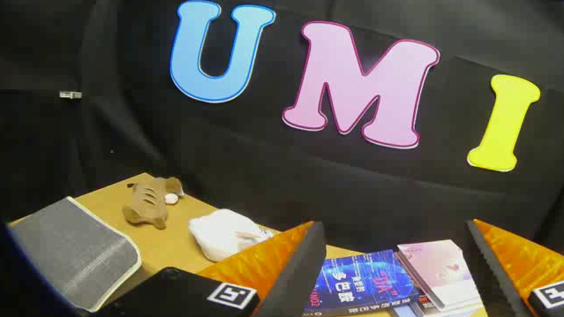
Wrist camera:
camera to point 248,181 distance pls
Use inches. Around 33.8 inches.
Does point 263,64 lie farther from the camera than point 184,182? No.
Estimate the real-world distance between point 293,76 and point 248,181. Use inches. Around 14.4 inches.
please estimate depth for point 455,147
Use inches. Around 25.1 inches.
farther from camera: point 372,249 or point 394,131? Point 372,249.
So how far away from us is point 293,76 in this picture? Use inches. Around 28.2 inches.
